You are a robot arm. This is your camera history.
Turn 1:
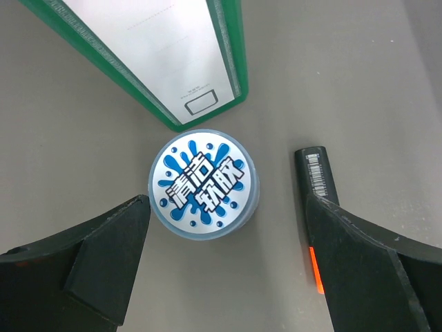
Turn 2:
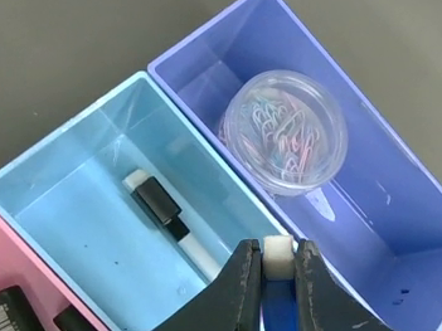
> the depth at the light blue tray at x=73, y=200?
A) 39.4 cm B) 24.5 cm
B)
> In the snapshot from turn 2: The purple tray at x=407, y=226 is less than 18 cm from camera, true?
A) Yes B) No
B)
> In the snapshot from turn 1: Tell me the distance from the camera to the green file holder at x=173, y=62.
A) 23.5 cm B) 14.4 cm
B)
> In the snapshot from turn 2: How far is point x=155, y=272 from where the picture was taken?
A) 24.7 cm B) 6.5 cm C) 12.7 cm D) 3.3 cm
A)
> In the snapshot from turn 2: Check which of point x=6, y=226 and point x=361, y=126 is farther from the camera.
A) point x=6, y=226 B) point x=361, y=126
B)
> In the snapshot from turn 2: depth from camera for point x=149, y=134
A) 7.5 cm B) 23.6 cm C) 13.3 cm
B)
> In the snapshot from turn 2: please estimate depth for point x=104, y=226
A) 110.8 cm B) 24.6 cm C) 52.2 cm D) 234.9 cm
B)
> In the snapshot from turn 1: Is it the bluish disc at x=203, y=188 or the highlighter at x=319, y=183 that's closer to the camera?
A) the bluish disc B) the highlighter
A)
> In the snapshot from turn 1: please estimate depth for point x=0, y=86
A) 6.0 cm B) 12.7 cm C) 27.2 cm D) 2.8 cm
C)
